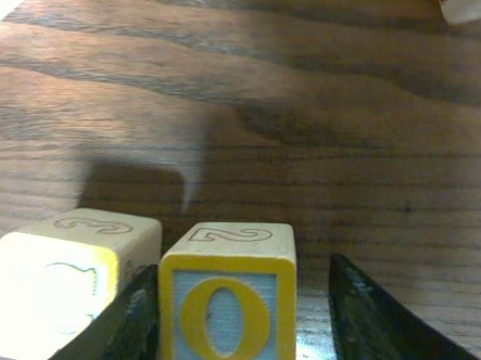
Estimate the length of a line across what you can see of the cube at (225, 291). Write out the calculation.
Actual size ≈ 2.9 cm
Edge pixels: (159, 291), (295, 291)
Apparent size = 295 − 159 = 136 px
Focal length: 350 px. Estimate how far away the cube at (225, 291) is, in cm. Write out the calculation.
Distance from the camera = focal length × actual size ÷ apparent size = 350 × 2.9 ÷ 136 = 7.5 cm
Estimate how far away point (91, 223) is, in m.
0.09
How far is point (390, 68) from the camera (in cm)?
9.6
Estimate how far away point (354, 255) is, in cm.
10.0
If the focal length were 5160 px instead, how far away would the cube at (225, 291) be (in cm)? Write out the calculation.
Distance from the camera = focal length × actual size ÷ apparent size = 5160 × 2.9 ÷ 136 = 110.0 cm
